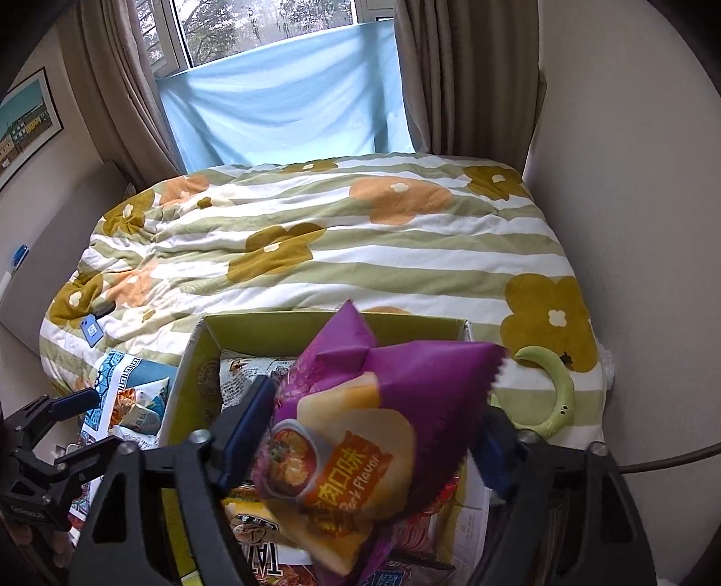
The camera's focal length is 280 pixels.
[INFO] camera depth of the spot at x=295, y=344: 24 centimetres
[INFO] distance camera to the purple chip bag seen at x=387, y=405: 8 centimetres
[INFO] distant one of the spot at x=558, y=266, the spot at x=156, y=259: the spot at x=156, y=259
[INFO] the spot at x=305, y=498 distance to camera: 7 centimetres
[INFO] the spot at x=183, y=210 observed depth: 87 centimetres
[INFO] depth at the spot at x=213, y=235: 78 centimetres
